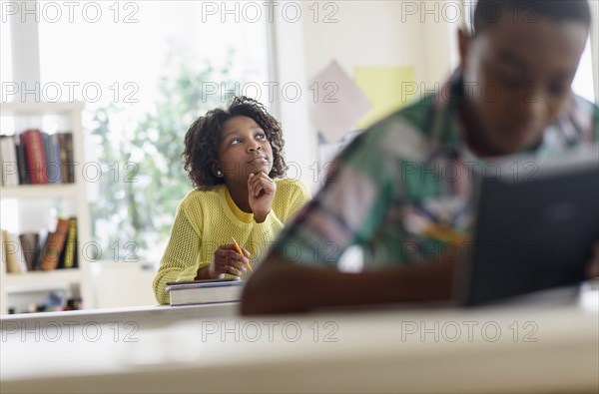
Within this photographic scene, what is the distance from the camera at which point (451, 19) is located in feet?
15.7

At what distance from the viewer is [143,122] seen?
4.66 metres

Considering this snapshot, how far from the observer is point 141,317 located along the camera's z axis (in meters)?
1.77

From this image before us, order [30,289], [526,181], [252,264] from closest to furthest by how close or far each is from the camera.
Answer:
1. [526,181]
2. [252,264]
3. [30,289]

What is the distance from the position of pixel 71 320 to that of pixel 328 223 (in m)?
0.84

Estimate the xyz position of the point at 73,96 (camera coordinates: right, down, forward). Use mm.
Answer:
(-1182, -527, 4559)

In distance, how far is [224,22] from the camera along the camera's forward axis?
4.83 metres

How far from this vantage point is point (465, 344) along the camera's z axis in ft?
1.13

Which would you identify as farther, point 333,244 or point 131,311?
point 131,311

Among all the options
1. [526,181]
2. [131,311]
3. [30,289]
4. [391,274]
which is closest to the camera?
[526,181]

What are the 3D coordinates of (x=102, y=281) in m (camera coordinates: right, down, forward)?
(-1.00, 0.43, 4.43)

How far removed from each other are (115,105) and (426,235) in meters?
3.67

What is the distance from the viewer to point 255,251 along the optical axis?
2547mm

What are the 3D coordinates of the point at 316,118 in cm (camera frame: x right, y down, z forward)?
(9, -43, 474)

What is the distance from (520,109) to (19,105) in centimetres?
319

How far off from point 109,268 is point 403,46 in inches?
80.3

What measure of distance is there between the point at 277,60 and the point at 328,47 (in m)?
0.31

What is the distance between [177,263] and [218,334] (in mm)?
2133

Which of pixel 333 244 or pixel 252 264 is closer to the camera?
pixel 333 244

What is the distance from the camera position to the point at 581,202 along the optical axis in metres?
0.83

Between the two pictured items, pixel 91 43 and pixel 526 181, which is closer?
pixel 526 181

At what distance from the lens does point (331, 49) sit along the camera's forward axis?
4758mm

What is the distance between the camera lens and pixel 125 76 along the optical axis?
4656 millimetres
